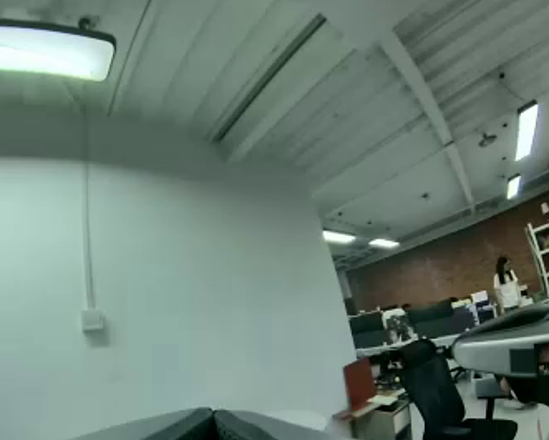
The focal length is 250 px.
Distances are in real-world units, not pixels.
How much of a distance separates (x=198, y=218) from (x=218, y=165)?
0.53 meters

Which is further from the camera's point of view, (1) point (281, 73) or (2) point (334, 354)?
(2) point (334, 354)

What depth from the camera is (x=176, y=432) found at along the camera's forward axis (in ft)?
0.21

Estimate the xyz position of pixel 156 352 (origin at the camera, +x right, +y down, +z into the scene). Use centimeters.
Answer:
(-52.1, 59.2, 93.7)

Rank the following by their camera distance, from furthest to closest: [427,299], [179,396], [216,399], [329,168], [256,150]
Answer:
[427,299] → [329,168] → [256,150] → [216,399] → [179,396]

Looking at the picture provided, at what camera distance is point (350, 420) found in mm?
1573

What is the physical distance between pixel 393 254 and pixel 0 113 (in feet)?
22.66

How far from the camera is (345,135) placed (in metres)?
2.46

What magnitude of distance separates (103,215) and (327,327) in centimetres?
174.8

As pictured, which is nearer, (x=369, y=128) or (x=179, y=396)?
(x=179, y=396)

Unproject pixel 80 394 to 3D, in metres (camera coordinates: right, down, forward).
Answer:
(-0.746, 0.660, 0.627)

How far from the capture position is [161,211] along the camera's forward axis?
1.31 meters

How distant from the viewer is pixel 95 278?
904mm

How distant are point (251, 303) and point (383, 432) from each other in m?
1.38

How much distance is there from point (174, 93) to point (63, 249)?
3.747 ft

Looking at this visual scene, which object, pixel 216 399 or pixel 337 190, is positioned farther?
pixel 337 190

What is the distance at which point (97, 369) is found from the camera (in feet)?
2.37

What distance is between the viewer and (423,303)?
17.892 feet

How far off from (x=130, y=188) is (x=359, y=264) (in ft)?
19.48

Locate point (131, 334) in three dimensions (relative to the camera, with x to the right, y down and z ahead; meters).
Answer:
(-0.618, 0.488, 0.898)

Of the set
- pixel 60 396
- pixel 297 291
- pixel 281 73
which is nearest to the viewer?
pixel 60 396

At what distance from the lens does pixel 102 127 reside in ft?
4.27

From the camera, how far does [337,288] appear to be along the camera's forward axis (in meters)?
2.20
